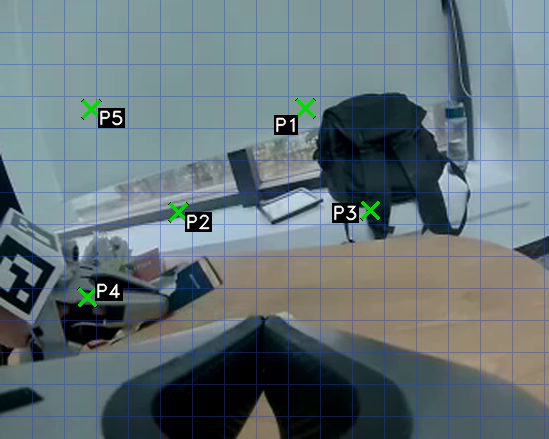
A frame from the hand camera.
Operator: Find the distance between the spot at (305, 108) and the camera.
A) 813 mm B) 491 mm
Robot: A)
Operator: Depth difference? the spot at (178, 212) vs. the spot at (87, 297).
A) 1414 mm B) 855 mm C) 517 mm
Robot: B)
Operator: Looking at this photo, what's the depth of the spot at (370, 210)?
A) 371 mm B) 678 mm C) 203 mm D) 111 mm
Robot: B)
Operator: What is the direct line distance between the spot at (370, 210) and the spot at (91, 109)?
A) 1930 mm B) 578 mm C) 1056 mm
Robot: C)
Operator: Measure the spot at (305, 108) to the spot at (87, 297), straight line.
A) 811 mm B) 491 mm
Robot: A)
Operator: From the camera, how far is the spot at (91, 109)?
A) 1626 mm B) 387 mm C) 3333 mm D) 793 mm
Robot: D)
